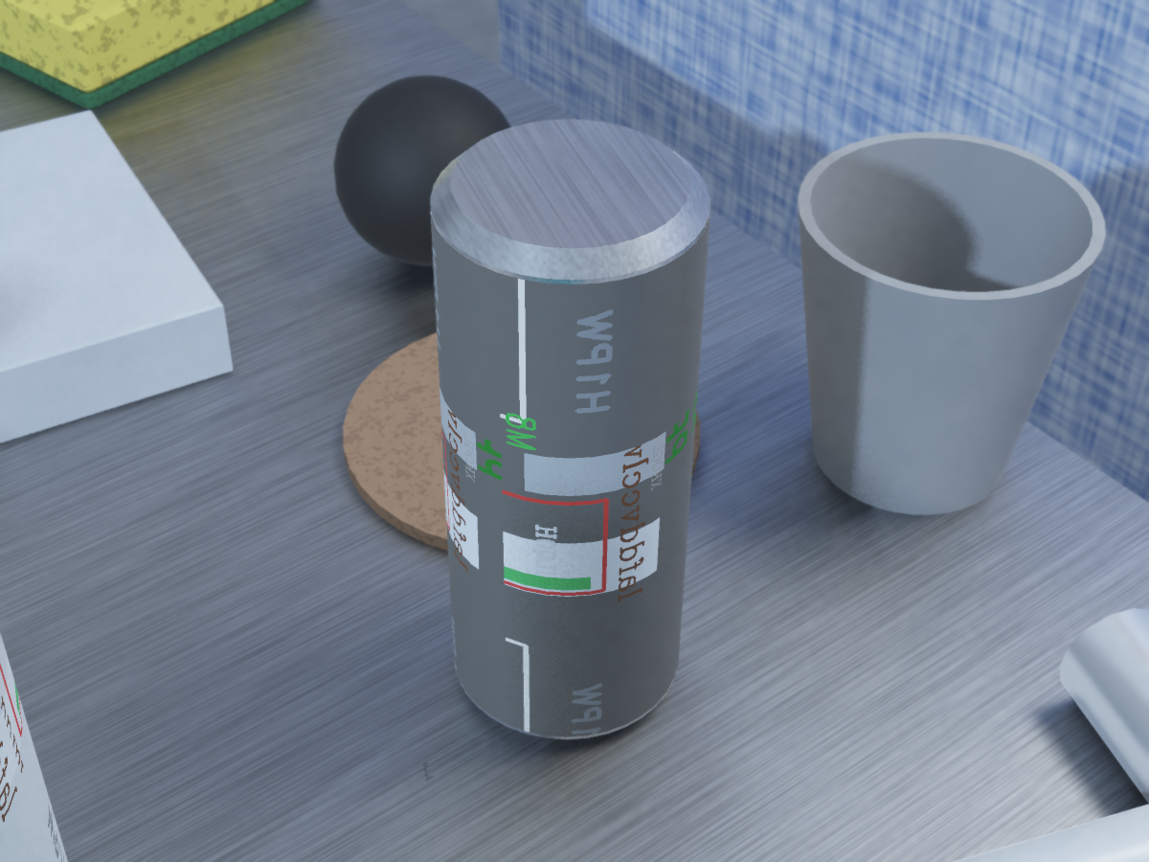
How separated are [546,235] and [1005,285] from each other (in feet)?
0.62

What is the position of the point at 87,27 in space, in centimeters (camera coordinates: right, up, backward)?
(-16.5, 13.6, -59.2)

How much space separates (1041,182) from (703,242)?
15.3 cm

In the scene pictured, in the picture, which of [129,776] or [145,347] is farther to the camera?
[145,347]

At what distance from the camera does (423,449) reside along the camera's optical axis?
46.8cm

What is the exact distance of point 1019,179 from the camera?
1.470 feet

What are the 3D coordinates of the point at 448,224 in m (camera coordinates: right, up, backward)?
(-0.023, 0.038, -0.322)

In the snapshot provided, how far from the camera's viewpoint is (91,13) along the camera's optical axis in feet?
1.95

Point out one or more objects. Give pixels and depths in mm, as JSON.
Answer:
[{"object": "cup", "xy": [925, 354], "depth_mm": 413}]

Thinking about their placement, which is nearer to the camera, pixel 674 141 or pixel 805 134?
pixel 805 134

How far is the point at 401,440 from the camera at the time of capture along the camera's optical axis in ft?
1.54

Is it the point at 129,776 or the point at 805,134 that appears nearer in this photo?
the point at 129,776

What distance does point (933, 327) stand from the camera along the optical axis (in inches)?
15.97

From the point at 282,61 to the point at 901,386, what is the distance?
1.014ft

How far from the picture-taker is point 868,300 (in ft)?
1.34

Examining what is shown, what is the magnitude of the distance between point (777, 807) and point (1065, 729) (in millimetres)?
72

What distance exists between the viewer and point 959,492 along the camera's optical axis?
452 mm

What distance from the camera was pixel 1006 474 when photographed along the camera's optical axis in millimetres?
469
